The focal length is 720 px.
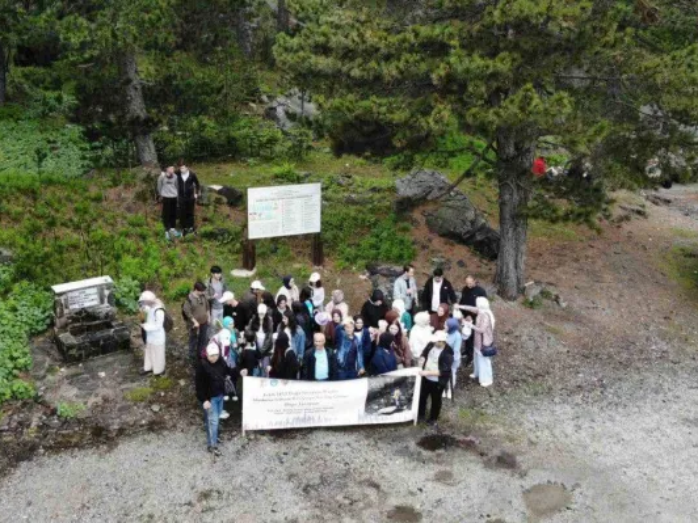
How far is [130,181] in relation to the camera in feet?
59.5

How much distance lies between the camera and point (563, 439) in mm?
11227

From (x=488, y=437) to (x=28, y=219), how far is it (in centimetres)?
1104

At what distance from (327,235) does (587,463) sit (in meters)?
8.44

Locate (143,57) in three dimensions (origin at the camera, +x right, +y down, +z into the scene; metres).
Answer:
(-5.51, -5.49, 18.93)

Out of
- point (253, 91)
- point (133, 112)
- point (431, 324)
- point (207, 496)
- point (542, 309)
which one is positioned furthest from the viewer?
point (253, 91)

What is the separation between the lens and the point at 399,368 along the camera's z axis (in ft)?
36.5

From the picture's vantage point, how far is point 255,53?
2952cm

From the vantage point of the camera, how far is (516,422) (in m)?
11.6

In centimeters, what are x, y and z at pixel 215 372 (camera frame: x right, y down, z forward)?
(-184, 154, 981)

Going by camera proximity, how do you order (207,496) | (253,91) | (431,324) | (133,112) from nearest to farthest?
1. (207,496)
2. (431,324)
3. (133,112)
4. (253,91)

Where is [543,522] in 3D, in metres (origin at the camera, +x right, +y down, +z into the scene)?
(2.52, 3.39, 9.49)

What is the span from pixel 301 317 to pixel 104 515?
14.0ft

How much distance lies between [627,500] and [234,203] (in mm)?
11651

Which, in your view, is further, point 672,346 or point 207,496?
point 672,346

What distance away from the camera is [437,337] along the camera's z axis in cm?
1069

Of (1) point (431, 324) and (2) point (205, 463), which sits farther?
(1) point (431, 324)

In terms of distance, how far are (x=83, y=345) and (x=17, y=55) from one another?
15.8m

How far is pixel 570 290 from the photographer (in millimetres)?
16451

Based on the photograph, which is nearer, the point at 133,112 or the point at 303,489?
the point at 303,489

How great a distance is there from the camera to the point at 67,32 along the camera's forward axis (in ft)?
48.3

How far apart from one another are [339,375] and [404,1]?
7.46 metres

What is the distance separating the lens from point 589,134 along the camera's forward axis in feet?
40.0
